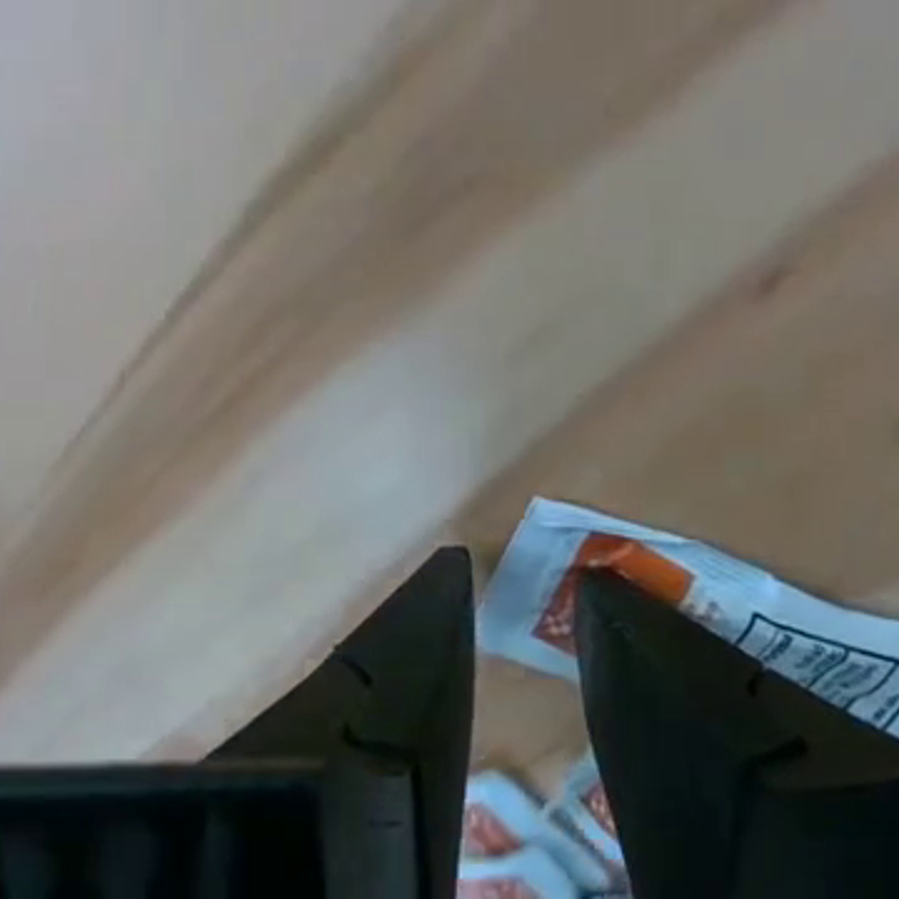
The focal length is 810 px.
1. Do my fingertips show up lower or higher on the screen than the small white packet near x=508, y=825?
Higher
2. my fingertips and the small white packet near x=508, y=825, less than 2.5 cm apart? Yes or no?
No
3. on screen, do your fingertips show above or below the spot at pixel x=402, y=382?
Below
